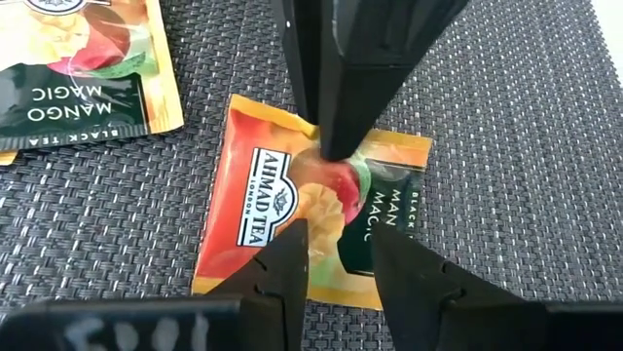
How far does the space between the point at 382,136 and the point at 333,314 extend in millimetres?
67

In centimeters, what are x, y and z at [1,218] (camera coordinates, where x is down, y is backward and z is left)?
(1.2, -9.0, 9.0)

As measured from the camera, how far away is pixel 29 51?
0.10 meters

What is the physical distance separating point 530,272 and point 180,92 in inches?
6.30

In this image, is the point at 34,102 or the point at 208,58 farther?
the point at 208,58

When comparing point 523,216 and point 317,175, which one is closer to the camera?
point 317,175

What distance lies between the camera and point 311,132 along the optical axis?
116 mm

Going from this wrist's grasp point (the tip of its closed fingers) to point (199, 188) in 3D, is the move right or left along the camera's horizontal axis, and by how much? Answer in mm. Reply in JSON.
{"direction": "left", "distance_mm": 50}

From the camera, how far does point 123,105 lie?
0.359ft

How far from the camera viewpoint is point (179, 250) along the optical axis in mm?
100

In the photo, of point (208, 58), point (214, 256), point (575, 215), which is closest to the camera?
point (214, 256)

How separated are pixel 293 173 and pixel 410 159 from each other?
0.155 feet

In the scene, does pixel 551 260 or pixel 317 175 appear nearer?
pixel 317 175

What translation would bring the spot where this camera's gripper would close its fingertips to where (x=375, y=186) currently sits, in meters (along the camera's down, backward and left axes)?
(-0.016, -0.007, -0.012)

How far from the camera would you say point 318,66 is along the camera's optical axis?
9.8cm

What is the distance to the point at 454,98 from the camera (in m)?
0.15

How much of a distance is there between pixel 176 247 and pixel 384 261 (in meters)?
0.07

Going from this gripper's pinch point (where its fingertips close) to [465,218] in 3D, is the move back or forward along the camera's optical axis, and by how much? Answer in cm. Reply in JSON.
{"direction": "forward", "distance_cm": 2.3}

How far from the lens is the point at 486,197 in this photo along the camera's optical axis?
0.459 feet

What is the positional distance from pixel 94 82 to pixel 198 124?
0.04m

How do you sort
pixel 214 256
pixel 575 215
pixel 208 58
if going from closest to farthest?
pixel 214 256, pixel 208 58, pixel 575 215

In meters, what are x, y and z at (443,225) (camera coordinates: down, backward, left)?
(0.019, -0.129, -0.053)

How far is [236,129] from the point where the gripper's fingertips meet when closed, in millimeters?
53

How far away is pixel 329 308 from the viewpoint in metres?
0.10

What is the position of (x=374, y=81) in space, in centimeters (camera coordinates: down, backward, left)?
(-2.7, -8.8, -1.7)

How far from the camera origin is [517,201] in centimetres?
14.4

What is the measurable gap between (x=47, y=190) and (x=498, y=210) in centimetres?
17.0
